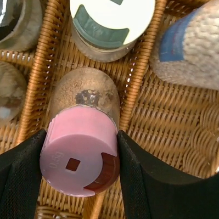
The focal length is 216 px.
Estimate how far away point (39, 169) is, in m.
0.128
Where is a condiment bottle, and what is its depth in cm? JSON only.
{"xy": [80, 113], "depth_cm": 13.0}
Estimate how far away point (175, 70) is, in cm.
16.6
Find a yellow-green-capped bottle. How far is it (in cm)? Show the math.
Location: (111, 9)
Endpoints: (72, 19), (151, 19)
Span in pixels = 151 - 72 = 79 px
Real span: about 4.3 cm
Depth = focal length * real span / span in pixels = 216 * 4.3 / 79 = 11.8 cm
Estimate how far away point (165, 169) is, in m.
0.081
